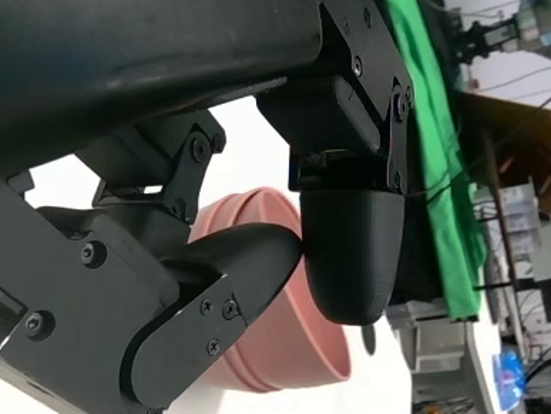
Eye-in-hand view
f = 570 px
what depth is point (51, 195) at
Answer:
about 288 mm
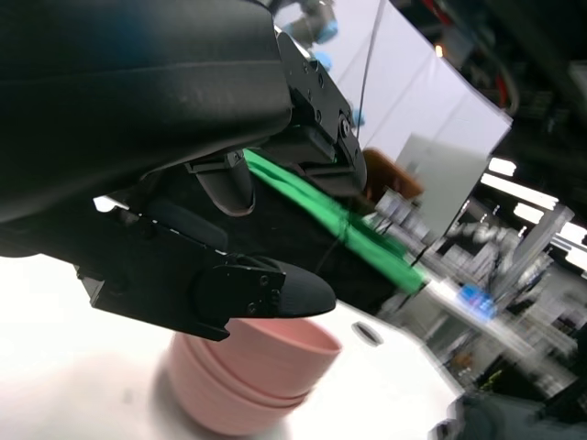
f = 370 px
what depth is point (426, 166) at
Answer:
about 1739 mm
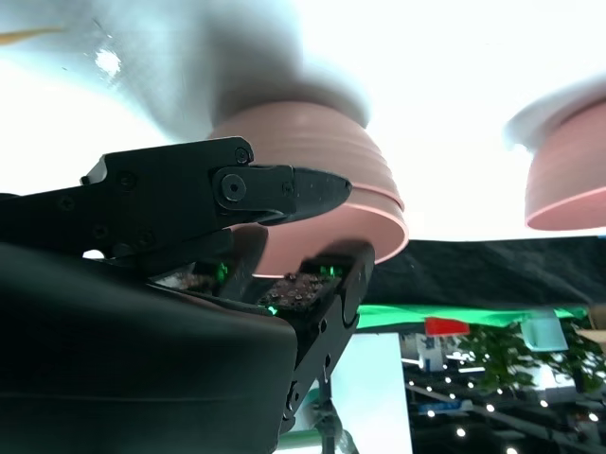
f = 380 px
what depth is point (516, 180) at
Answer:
about 338 mm
